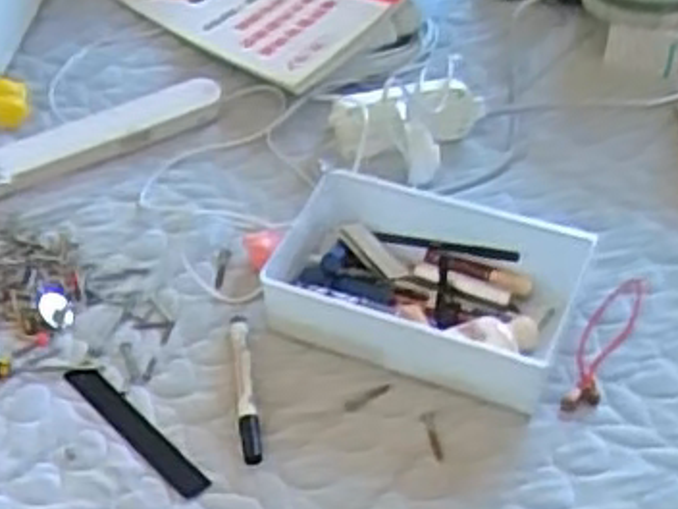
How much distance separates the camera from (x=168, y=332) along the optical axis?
882 mm

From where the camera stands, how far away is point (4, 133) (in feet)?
3.330

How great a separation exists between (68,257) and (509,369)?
37.6cm

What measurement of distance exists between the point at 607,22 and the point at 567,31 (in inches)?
2.18

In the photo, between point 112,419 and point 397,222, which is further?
point 397,222

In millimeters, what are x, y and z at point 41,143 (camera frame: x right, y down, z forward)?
(-268, -100, 1009)

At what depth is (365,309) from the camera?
854 millimetres

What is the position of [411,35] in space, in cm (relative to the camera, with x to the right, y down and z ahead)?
(6.7, -21.0, 113.6)

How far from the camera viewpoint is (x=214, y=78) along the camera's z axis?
1.079m

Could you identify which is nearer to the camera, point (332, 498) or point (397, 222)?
point (332, 498)

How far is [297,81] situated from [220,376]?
0.347 metres

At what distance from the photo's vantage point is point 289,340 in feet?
2.858

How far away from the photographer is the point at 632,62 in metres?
1.132

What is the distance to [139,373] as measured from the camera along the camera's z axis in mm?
855

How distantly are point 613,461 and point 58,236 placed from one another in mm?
487

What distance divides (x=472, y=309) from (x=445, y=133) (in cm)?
20.5

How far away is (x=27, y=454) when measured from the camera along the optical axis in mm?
794

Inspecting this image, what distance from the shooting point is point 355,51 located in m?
1.102

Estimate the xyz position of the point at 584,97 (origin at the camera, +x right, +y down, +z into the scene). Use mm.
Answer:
(226, -145, 1112)

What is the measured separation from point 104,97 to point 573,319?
46.7 cm
